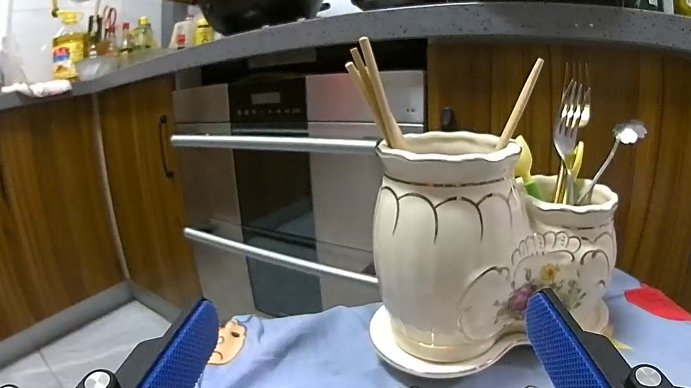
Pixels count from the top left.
Which half of a non-mirrored copy of this photo contains the cream utensil holder at pixel (452,213), left or right?
Answer:
right
The cream utensil holder at pixel (452,213) would vanish from the frame earliest under a pan in which direction, left or right?
Answer:
left
